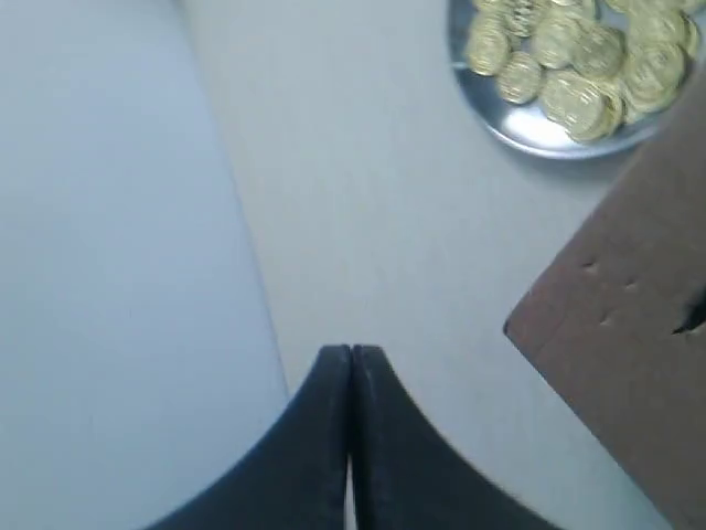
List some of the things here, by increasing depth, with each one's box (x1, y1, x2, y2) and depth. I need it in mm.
brown cardboard box: [505, 76, 706, 529], 272 mm
gold coin: [685, 15, 702, 60], 311 mm
gold coin: [628, 9, 687, 47], 318 mm
gold coin: [627, 87, 678, 114], 322 mm
gold coin: [624, 42, 686, 103], 324 mm
gold coin: [573, 24, 624, 80], 348 mm
gold coin: [567, 112, 610, 144], 349 mm
gold coin: [539, 71, 606, 135], 365 mm
gold coin: [531, 15, 581, 68], 368 mm
gold coin: [498, 52, 542, 104], 389 mm
silver metal plate: [448, 0, 706, 159], 391 mm
gold coin: [467, 26, 511, 76], 403 mm

